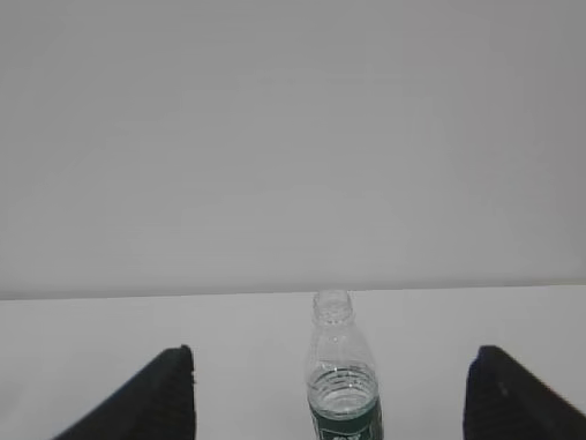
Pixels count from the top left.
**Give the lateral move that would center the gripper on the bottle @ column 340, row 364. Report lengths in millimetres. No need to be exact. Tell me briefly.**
15 millimeters to the right, more or less.

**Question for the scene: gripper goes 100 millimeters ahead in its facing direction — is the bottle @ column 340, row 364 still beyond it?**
yep

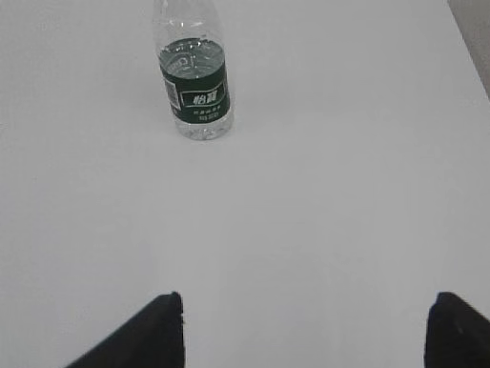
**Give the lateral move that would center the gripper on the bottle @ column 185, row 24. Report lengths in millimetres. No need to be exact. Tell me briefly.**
92 millimeters to the left, more or less.

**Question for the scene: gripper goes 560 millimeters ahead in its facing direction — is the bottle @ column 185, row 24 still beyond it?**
nope

